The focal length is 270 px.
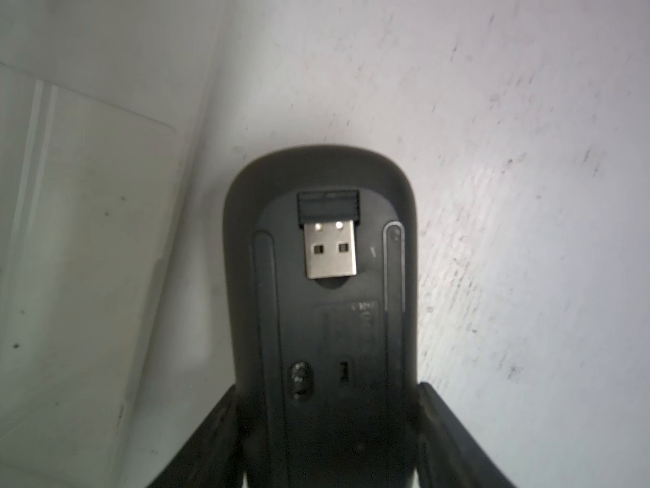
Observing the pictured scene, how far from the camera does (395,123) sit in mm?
98

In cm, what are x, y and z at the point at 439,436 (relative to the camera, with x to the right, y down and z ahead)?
(2.8, 4.4, 6.7)

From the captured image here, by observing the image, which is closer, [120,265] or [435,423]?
[435,423]

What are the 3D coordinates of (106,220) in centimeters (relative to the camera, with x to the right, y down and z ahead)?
(-8.0, -0.8, 10.3)

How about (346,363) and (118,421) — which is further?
(118,421)

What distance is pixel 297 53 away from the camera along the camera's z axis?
0.313 ft

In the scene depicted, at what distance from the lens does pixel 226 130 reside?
0.325ft

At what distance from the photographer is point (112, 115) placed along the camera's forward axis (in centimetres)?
9.8

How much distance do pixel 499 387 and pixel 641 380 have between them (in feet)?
0.194

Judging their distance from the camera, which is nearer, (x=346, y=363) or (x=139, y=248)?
(x=346, y=363)

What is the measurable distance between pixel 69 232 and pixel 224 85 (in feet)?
0.248

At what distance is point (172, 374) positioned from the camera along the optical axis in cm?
11.3

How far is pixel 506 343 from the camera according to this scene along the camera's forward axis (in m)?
0.108

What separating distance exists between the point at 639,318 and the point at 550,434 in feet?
0.188

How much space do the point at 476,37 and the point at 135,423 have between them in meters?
0.191

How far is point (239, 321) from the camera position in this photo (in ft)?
0.230

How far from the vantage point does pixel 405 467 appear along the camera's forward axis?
75 millimetres
